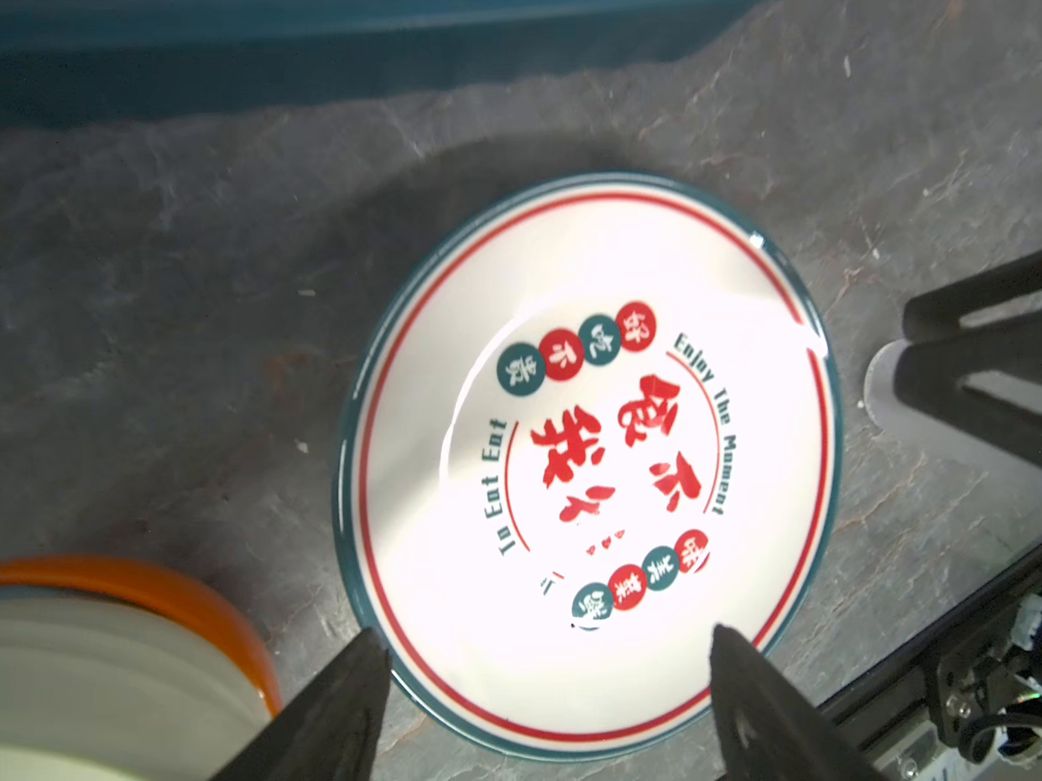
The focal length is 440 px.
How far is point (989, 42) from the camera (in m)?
0.249
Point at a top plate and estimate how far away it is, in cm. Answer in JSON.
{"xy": [591, 453], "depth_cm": 17.6}
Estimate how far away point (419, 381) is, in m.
0.144
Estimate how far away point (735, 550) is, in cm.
19.6
